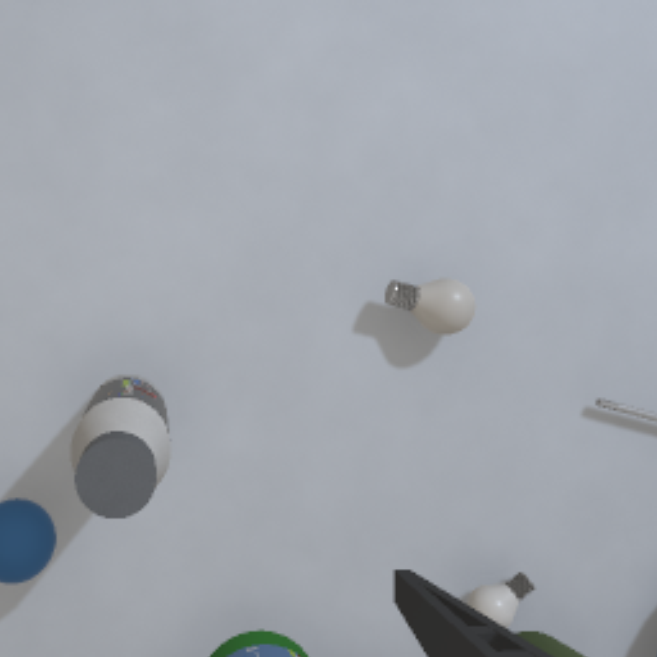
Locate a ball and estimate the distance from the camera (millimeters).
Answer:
[14, 540], 306 millimeters

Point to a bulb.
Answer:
(435, 304)

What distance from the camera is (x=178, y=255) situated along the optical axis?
0.359 meters

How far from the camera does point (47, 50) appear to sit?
33.2 centimetres

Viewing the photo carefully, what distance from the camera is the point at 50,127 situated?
335 millimetres

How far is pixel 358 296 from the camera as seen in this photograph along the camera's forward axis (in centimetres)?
38.8

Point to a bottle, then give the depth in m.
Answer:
(119, 455), 0.234 m
